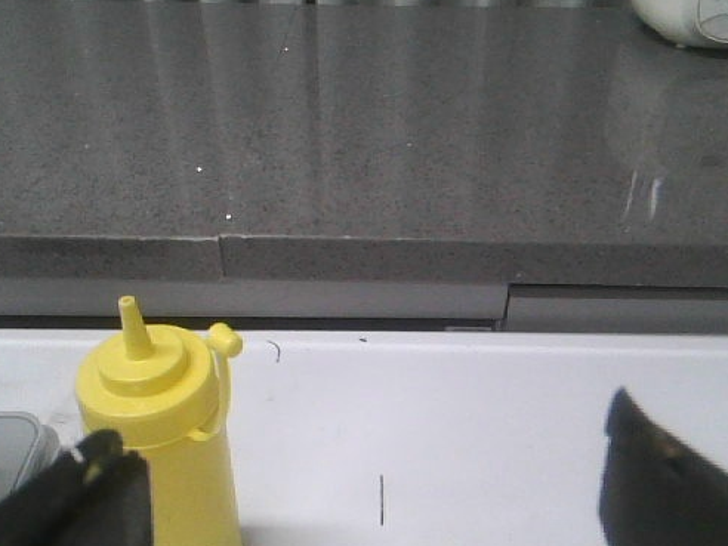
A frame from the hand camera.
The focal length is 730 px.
| the surface at column 455, row 114 minus the surface at column 383, row 191 depth | 0.139 m. |
| estimated 3D distance, the surface at column 455, row 114 to the surface at column 425, row 233 | 0.235 m. |
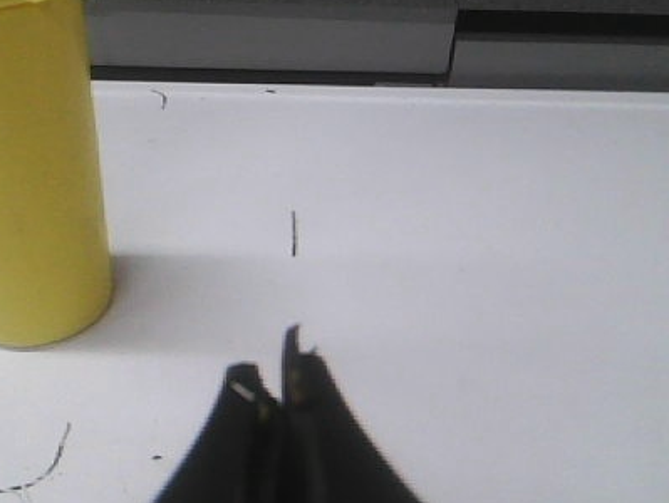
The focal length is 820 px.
| the surface at column 631, row 9 minus the surface at column 403, row 287 depth | 0.137 m. |
| estimated 3D distance, the surface at column 631, row 9 to the surface at column 403, row 287 | 0.259 m. |
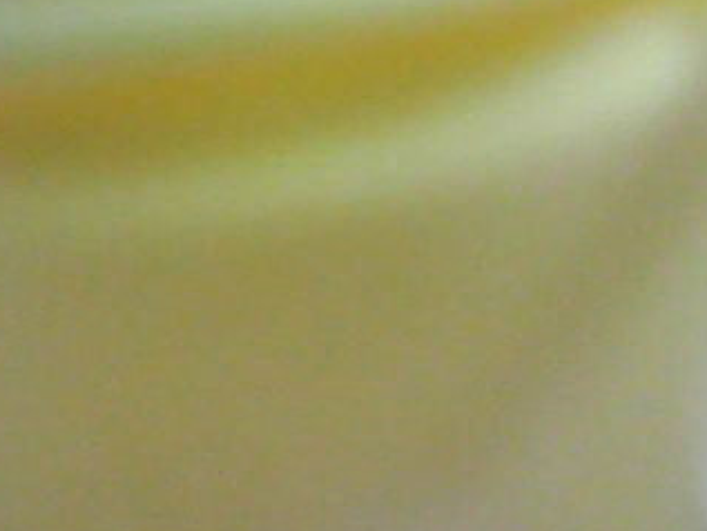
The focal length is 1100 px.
| estimated 3D distance, the surface at column 208, row 373 to the surface at column 297, row 469 | 0.017 m. |
